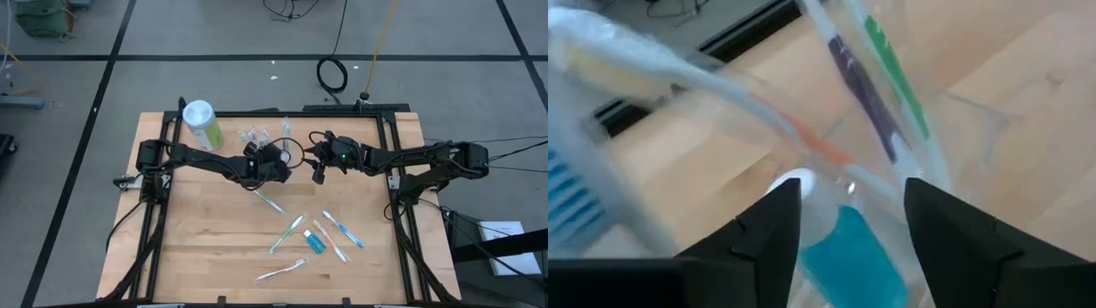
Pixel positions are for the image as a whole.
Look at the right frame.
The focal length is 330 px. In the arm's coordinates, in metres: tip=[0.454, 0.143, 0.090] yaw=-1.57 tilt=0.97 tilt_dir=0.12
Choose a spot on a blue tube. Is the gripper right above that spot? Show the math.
Blue tube: at (848, 256)
Going straight down, the gripper lands at: (856, 209)
Gap right in the image ≈ -0.005 m
Gap up in the image ≈ -0.016 m
Image right, in the arm's axes = (cos(yaw), sin(yaw)) = (cos(-1.57), sin(-1.57)) = (0.001, -1.000)
Image up, in the arm's axes = (-sin(yaw), cos(yaw)) = (1.000, 0.001)
Move = gap right × image right + gap up × image up = -0.005 × (0.001, -1.000) + (-0.016) × (1.000, 0.001) = (-0.016, 0.005) m
New position = tip + move = (0.454, 0.143) + (-0.016, 0.005) = (0.438, 0.148) m
Length of the move = √((-0.016)² + 0.005²) = 0.017 m
Lined up (within 0.02 m)? 0.017 < 0.02, so yes
